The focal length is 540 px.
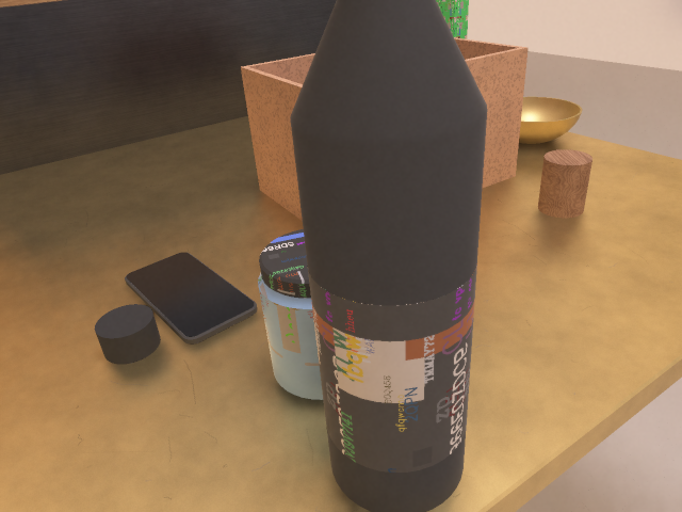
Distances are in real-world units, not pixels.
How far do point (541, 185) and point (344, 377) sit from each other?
0.458 m

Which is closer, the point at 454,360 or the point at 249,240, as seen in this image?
the point at 454,360

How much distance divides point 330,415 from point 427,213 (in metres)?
0.147

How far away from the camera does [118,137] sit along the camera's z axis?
99.4 cm

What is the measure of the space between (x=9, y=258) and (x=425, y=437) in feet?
1.885

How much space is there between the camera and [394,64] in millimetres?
205

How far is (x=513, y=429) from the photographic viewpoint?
374mm

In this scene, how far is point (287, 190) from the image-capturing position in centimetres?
68.8

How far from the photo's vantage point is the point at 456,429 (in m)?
0.306

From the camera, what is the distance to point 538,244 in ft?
1.925

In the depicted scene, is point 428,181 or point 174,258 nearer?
point 428,181

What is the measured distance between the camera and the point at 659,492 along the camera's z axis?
1.241 metres

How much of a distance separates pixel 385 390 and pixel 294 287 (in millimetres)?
111

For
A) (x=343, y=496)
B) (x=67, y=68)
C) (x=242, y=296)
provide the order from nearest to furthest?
(x=343, y=496)
(x=242, y=296)
(x=67, y=68)

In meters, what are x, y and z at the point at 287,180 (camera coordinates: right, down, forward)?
(-0.068, -0.094, 0.678)

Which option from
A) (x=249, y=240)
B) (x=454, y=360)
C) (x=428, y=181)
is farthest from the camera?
(x=249, y=240)

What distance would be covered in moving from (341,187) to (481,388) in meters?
0.250

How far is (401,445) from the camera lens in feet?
0.957

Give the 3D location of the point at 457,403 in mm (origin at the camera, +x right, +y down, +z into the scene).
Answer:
(64, 81, 296)

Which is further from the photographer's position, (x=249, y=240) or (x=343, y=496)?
(x=249, y=240)

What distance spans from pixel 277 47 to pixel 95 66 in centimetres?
35.4

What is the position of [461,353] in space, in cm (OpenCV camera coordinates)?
(6.3, 5.1, 27.9)

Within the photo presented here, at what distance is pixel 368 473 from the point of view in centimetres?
31.0
